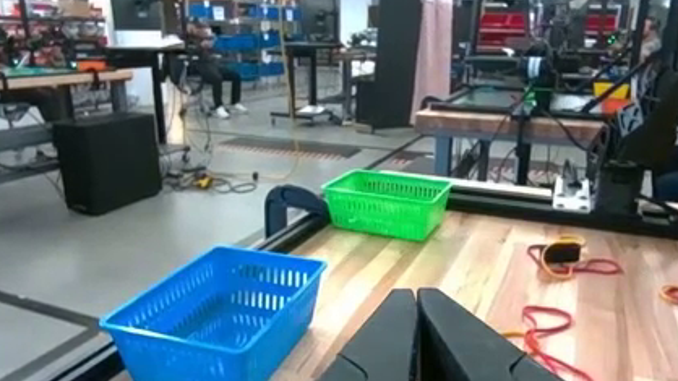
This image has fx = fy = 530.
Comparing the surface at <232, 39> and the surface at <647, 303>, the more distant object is the surface at <232, 39>.
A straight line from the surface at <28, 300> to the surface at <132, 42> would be 2.07 m long.
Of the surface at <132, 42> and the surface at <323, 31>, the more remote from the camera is the surface at <323, 31>.
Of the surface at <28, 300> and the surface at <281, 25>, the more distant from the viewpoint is the surface at <281, 25>.
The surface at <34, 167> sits 3.50 m from the camera.
